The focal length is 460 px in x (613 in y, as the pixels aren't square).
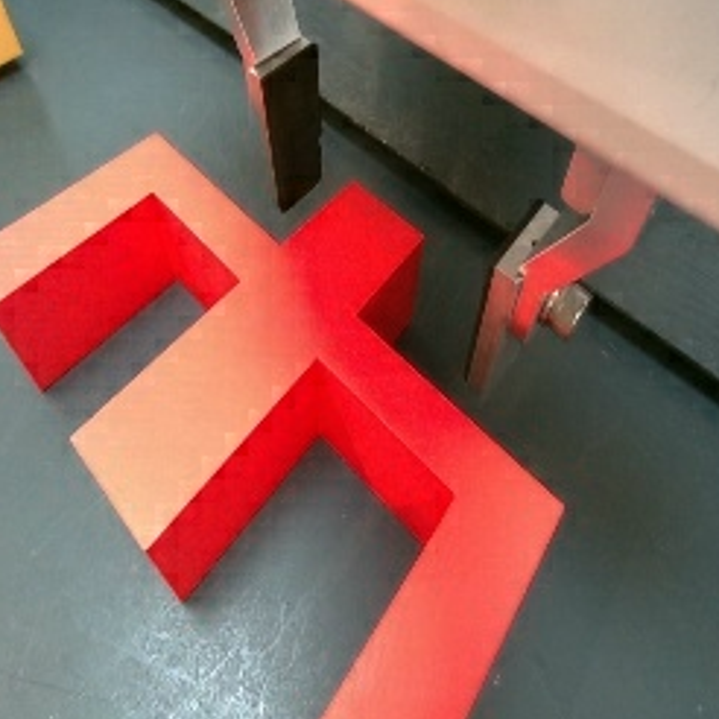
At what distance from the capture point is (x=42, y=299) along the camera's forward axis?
0.428 feet

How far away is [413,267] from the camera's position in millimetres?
144

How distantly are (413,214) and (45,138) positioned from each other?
16.7cm

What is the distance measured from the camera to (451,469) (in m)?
0.11

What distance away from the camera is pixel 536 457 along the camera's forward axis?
142mm

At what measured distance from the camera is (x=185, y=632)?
0.11 meters

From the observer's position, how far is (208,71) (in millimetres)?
234

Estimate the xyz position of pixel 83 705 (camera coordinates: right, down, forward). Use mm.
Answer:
(-65, 61, 106)

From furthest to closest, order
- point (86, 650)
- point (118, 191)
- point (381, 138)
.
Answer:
point (381, 138), point (118, 191), point (86, 650)

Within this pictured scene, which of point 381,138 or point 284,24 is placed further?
point 381,138

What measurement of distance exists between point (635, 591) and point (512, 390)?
55 mm

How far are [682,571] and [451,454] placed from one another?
78mm

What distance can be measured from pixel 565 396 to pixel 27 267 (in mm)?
168

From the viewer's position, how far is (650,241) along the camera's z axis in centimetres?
15.7

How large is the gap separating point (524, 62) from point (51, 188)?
0.20 metres

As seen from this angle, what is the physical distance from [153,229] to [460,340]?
4.27 inches

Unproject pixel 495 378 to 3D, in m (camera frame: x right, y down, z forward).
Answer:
(0.040, 0.004, 0.134)

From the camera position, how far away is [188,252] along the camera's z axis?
14.8 cm

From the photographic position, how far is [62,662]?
0.11 m

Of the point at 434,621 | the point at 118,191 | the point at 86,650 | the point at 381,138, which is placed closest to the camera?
the point at 434,621

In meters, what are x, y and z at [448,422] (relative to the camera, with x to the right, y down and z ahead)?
(0.022, 0.012, 0.111)

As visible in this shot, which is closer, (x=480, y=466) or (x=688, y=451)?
(x=480, y=466)
